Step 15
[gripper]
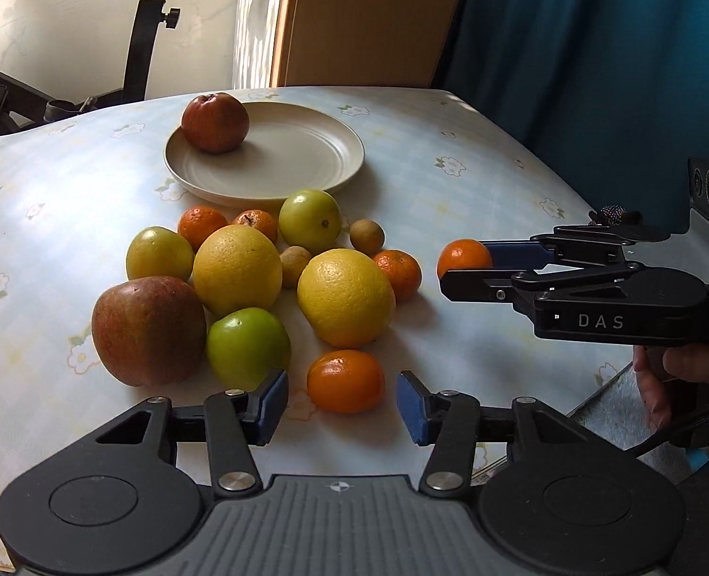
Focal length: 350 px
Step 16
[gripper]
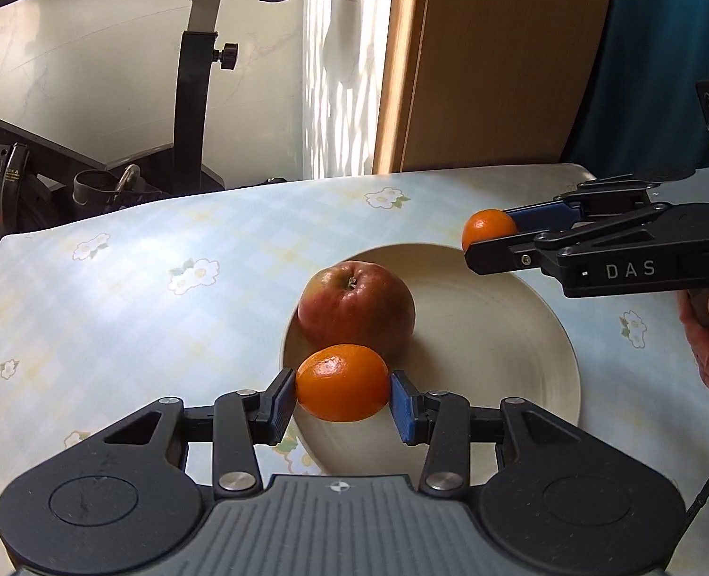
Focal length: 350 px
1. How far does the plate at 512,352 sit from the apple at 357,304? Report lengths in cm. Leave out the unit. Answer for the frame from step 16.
12.7
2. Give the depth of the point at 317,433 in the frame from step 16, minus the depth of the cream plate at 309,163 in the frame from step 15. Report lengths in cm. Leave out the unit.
-16.3
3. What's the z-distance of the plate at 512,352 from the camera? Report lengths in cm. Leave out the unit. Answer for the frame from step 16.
23.3
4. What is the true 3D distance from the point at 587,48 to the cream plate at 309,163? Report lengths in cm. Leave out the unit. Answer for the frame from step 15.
52.4
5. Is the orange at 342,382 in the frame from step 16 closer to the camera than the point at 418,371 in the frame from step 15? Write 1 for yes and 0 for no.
1
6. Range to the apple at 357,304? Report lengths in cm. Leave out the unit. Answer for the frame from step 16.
18.5
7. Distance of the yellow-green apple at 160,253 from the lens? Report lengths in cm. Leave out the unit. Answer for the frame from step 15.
19.0
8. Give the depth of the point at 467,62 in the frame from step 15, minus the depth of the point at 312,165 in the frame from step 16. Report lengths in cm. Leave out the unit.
-31.7
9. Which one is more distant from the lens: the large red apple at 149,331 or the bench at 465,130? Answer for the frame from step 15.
bench
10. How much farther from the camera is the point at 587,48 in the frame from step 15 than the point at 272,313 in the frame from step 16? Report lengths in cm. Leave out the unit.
14.4
